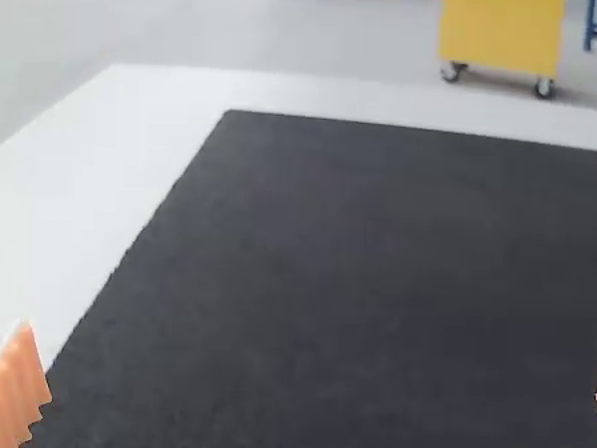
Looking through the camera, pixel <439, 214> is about 66.4 cm away.
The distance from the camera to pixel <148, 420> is 39.6 cm.
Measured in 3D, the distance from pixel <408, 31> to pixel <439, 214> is 460.0 cm.
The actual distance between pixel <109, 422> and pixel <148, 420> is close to 2.3 cm.
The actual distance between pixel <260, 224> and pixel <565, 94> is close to 372.3 cm.
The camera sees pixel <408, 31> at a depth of 501.3 cm.
